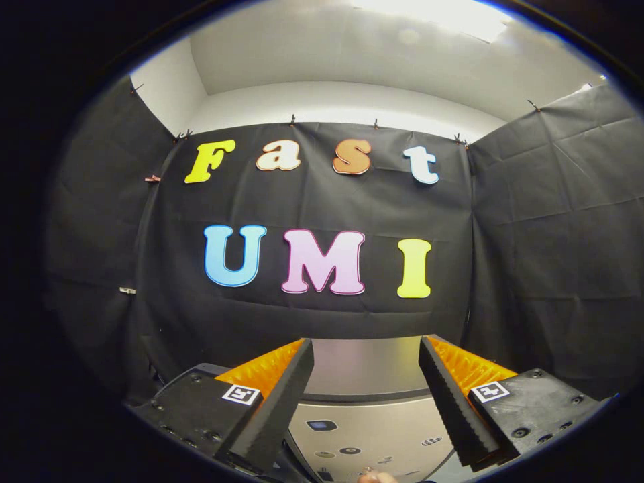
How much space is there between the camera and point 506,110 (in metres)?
1.159

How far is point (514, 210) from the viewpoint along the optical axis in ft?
2.055

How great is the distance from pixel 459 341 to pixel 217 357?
44.58 inches

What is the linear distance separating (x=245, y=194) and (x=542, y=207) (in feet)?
4.200

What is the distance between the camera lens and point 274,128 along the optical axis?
1.149 meters

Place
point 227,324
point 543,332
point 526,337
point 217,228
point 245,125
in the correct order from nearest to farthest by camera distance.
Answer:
point 543,332 → point 526,337 → point 227,324 → point 217,228 → point 245,125

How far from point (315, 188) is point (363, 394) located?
0.940m

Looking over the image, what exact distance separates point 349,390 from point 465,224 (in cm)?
98.5

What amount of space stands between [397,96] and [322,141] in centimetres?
91.8

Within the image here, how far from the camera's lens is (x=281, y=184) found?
102.4cm

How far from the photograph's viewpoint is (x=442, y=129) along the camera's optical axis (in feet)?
3.814

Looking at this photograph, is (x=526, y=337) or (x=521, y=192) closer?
(x=526, y=337)

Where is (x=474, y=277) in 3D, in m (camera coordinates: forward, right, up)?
(0.804, 0.678, -0.185)

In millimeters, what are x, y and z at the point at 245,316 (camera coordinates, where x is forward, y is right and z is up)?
(860, -346, -360)

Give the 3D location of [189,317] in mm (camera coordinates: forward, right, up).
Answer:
(861, -666, -396)

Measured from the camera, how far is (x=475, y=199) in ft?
2.934

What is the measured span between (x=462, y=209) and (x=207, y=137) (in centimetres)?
163.9

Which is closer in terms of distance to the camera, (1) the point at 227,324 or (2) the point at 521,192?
(2) the point at 521,192

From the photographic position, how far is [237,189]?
1030 mm

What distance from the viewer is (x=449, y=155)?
1030 mm

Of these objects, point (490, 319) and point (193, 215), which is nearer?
point (490, 319)

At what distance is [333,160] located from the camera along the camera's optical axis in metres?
1.052

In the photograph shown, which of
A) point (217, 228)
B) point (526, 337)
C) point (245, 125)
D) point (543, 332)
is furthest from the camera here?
point (245, 125)
